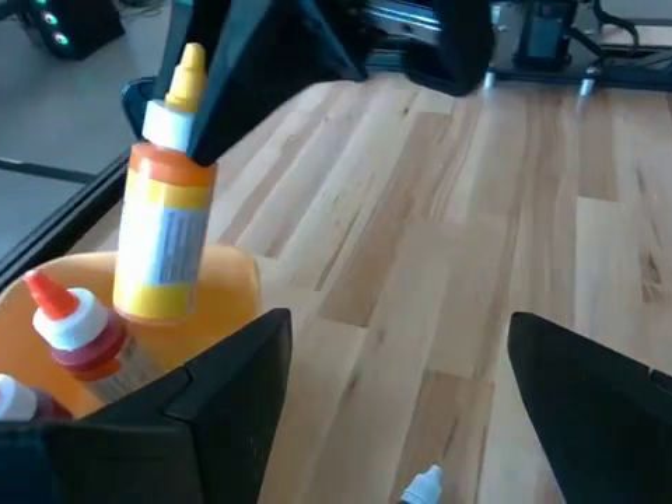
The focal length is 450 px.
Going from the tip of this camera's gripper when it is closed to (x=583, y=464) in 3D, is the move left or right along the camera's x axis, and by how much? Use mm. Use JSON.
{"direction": "right", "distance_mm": 26}

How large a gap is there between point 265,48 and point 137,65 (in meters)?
3.448

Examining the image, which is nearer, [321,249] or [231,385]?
[231,385]

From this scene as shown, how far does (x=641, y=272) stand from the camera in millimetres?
312

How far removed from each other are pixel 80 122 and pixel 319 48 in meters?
2.900

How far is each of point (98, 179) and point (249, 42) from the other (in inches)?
14.16

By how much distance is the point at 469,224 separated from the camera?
371 millimetres

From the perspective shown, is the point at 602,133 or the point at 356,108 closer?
the point at 602,133

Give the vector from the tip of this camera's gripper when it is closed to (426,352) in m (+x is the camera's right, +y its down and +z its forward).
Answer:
(0.042, 0.045, 0.186)

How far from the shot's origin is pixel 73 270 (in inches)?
10.98

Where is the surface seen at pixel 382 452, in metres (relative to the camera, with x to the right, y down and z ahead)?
(0.027, 0.114, 0.253)

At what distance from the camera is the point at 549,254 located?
0.337 meters

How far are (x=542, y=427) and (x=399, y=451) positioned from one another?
0.180 m

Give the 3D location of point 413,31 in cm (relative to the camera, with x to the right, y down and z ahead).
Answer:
(2.8, -7.8, 15.9)

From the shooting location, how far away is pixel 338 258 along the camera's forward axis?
0.365 meters

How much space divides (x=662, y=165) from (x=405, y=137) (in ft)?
0.796

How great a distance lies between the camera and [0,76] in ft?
10.741

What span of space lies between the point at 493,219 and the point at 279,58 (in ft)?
0.831

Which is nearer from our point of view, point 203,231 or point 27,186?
point 203,231

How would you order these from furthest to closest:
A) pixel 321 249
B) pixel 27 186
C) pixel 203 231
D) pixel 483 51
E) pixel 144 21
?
pixel 144 21, pixel 27 186, pixel 321 249, pixel 203 231, pixel 483 51

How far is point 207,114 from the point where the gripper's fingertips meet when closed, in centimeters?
12.0

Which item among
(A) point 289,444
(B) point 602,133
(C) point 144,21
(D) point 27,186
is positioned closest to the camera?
(A) point 289,444

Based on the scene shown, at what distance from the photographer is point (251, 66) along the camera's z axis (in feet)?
0.565

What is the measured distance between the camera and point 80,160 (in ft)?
7.686

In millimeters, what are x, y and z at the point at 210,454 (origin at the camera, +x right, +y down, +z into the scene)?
(-17, 28, 63)

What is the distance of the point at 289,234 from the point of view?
0.394 m

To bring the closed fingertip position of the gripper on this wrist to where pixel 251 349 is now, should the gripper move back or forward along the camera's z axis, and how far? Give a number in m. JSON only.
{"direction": "back", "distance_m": 0.026}
